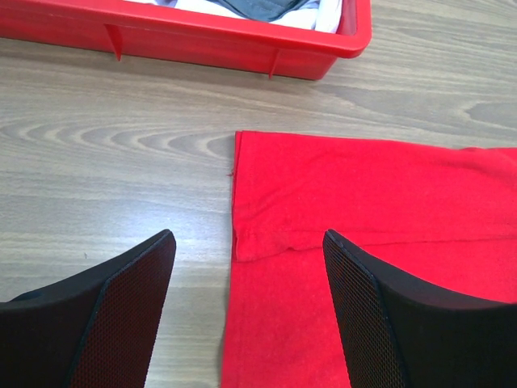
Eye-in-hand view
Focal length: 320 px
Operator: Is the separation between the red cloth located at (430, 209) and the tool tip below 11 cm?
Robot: no
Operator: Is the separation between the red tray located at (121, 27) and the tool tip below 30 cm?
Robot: yes
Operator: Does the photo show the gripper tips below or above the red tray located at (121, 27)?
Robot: below
